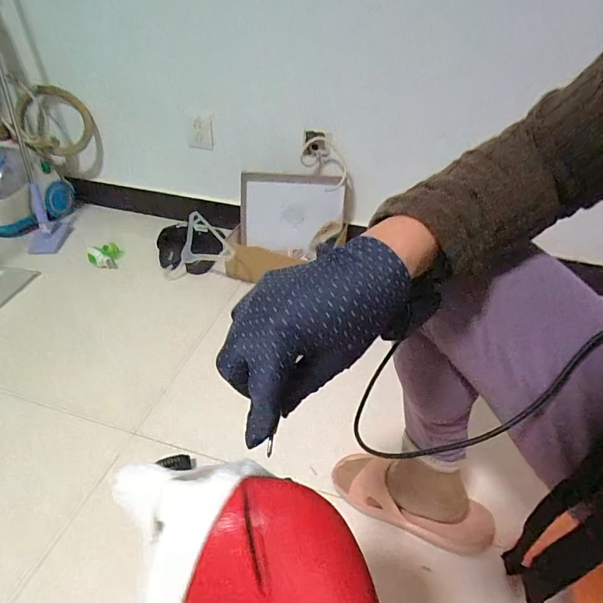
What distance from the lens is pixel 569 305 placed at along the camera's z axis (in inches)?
13.93

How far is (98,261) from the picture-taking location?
1235mm

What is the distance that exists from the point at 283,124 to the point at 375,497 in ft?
3.750

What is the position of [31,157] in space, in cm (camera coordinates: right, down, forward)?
(-91.0, -48.5, 135.2)

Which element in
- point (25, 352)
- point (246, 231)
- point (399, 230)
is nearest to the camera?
point (399, 230)

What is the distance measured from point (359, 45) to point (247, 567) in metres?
1.120

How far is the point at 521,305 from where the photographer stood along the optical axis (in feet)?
1.174

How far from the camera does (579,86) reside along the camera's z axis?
288 millimetres

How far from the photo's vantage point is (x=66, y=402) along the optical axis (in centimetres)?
96.7

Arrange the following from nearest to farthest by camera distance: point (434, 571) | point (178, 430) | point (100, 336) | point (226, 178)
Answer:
point (434, 571) < point (178, 430) < point (100, 336) < point (226, 178)

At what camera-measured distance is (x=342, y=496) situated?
71.5 cm

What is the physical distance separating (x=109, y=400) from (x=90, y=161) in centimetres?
96.0

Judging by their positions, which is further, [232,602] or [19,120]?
[19,120]

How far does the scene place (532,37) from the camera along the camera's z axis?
2.426 feet

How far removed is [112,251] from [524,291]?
1258mm

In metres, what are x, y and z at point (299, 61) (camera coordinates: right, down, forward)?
(-0.006, -0.619, 1.036)

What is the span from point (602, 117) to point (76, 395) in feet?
3.630

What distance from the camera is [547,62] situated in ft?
2.616

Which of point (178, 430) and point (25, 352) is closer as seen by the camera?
point (178, 430)

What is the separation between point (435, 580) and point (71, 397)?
0.871 m

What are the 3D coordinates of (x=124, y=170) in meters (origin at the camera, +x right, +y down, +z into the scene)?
(-0.691, -0.511, 1.564)

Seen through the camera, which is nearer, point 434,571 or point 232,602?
point 232,602

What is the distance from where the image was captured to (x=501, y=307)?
1.180 ft
